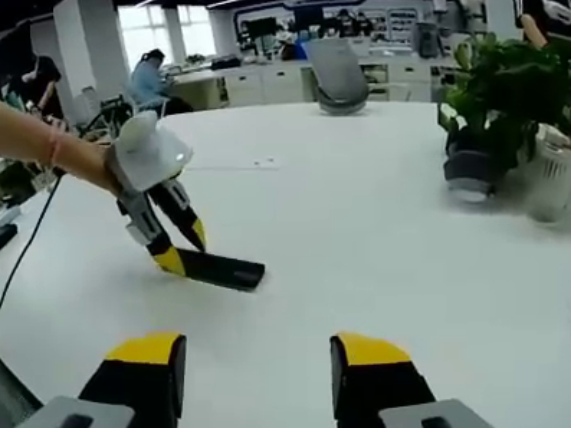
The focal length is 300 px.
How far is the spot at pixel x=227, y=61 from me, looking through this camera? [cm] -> Roughly 319.7 cm.
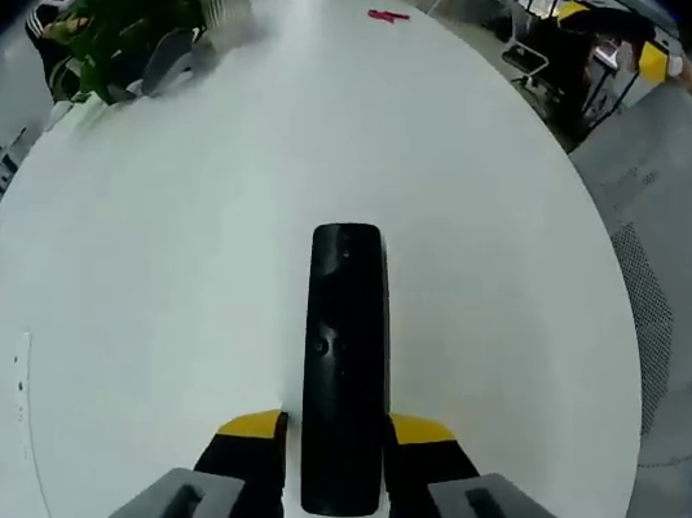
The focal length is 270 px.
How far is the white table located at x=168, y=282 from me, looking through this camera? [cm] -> Roughly 15.3 cm.
